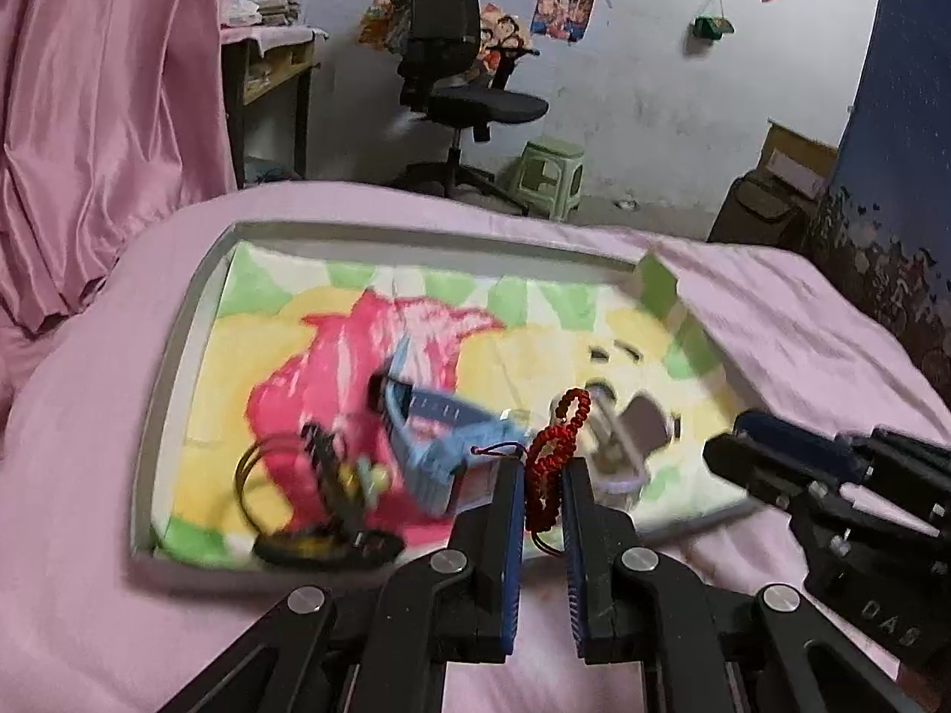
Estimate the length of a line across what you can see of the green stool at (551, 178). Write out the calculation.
Real size ≈ 29.0 cm
Edges: (516, 167), (580, 187)
Size in pixels = √((580 - 516)² + (187 - 167)²) = 67 px
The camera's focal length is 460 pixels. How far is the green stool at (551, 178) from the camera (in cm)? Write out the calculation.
Depth = focal length · real size / size in pixels = 460 · 29.0 / 67 = 199.1 cm
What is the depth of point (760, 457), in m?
0.16
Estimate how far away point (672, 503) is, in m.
0.23
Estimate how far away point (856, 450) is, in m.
0.14
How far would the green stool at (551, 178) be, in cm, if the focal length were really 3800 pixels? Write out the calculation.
Depth = focal length · real size / size in pixels = 3800 · 29.0 / 67 = 1644.8 cm
